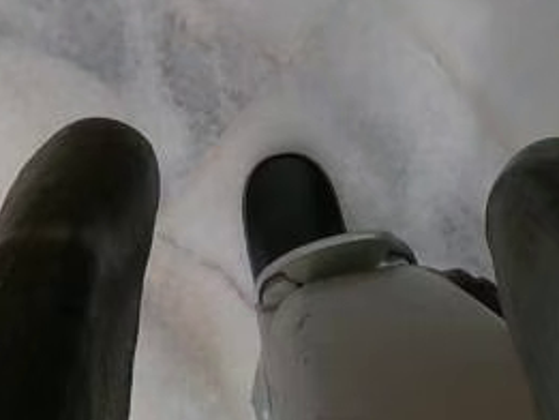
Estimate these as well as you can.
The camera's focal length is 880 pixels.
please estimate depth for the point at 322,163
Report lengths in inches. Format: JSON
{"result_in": 24.2}
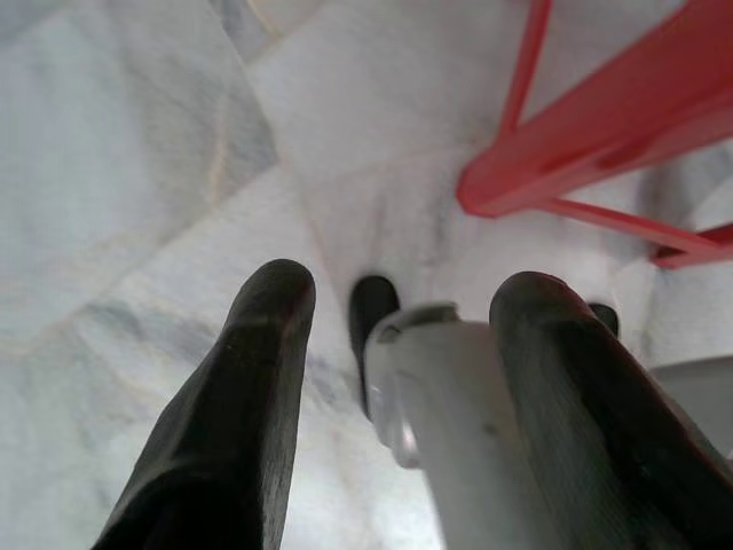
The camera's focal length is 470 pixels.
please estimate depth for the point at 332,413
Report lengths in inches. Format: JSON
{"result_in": 25.0}
